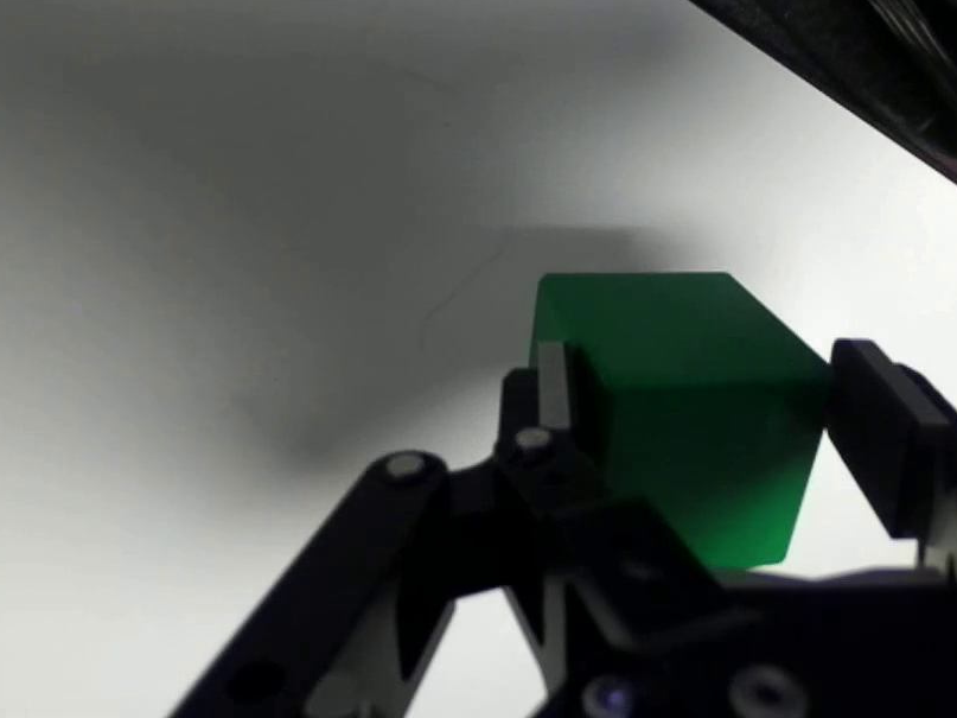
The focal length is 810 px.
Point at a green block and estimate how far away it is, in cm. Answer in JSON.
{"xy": [701, 381], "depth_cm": 15.5}
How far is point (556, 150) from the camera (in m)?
0.24
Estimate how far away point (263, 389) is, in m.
0.27
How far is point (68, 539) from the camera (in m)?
0.29
